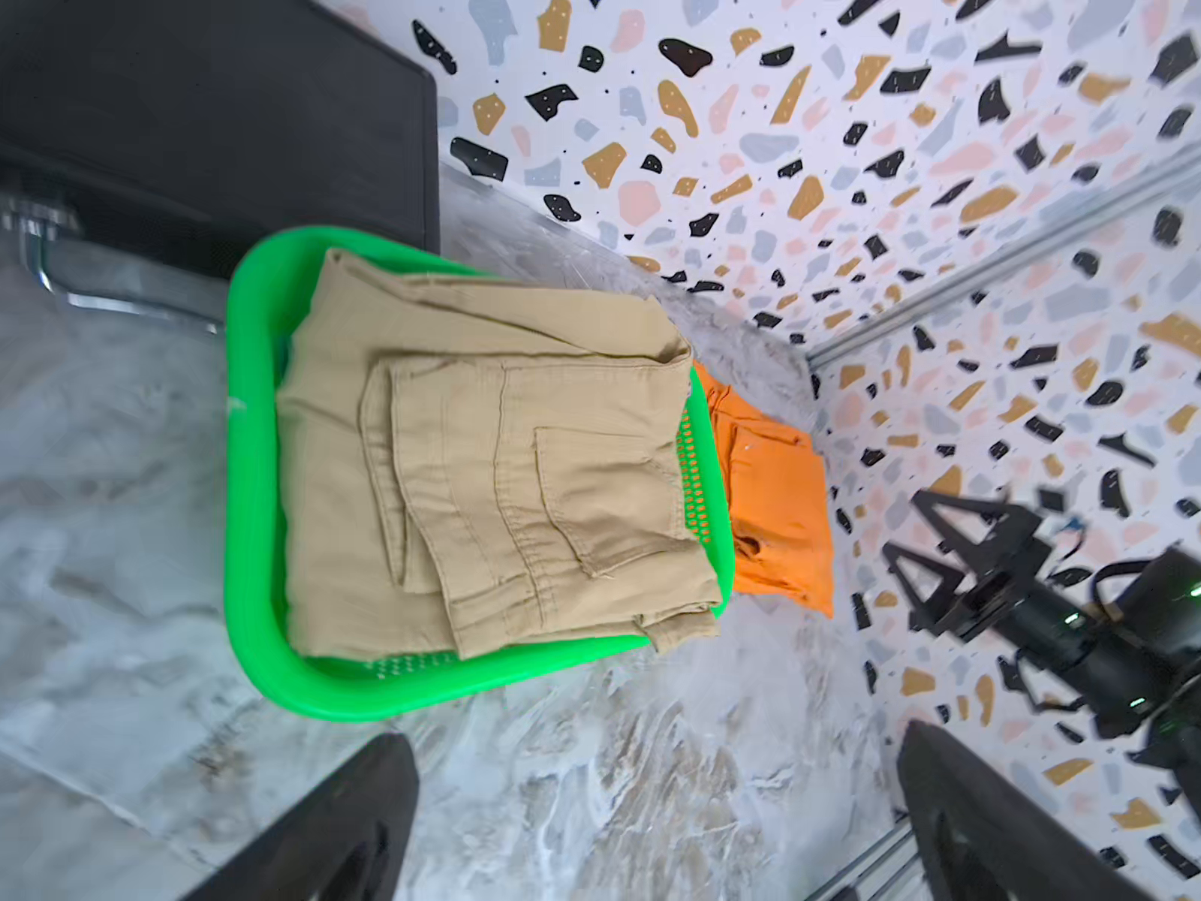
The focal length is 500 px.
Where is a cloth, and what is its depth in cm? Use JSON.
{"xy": [480, 405], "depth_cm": 33.8}
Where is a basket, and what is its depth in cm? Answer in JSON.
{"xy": [319, 686], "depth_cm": 24.2}
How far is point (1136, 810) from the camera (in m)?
0.606
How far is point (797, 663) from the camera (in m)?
0.664
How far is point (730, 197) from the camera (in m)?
0.590
